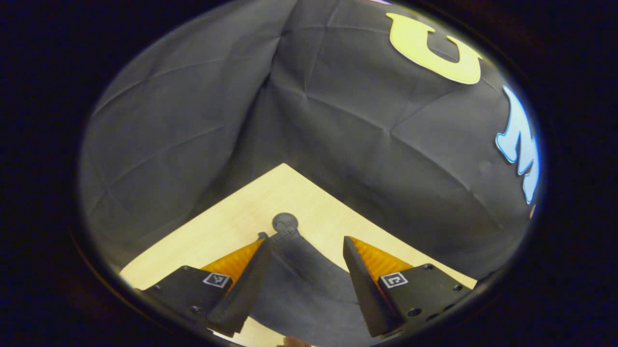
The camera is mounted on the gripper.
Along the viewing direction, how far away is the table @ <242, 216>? approx. 31.1 centimeters
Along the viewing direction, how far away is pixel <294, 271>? approx. 25.0 centimeters
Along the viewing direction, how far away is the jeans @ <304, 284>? approx. 23.1 centimeters
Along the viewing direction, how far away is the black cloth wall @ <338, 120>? approx. 51.2 centimeters
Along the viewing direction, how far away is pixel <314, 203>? approx. 38.6 centimeters
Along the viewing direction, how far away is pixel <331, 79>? approx. 46.7 centimeters
